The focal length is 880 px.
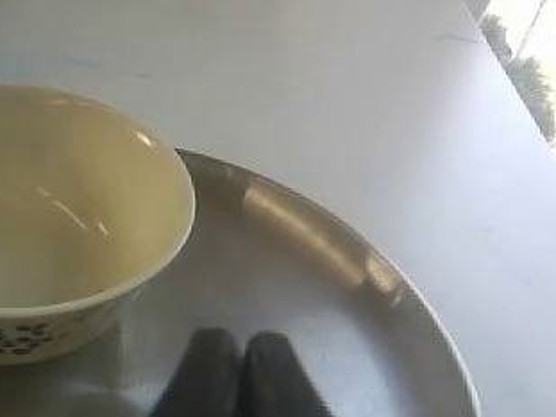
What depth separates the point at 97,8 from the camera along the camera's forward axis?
1.789 feet

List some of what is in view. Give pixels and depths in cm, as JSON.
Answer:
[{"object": "tray", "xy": [369, 308], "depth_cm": 35.7}, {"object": "bowl", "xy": [4, 215], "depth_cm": 36.2}]

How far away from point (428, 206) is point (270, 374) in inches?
13.81

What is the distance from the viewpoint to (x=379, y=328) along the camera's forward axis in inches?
13.74

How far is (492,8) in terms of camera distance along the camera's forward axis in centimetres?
79.9

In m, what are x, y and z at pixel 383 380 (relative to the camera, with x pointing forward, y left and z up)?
(0.331, -0.039, -0.063)

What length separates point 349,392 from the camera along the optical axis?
1.069ft

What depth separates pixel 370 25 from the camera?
0.612 meters

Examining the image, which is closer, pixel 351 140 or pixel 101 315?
pixel 101 315

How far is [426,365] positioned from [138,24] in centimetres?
30.3

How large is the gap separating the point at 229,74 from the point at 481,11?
0.367 metres

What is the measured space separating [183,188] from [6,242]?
7.8 centimetres

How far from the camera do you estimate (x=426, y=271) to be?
40.3 cm

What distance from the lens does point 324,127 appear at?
0.487m

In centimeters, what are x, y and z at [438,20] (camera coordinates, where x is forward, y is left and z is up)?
(64.6, -11.8, 13.8)

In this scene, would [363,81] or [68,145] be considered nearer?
[68,145]

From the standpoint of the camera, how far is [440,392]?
1.066 feet
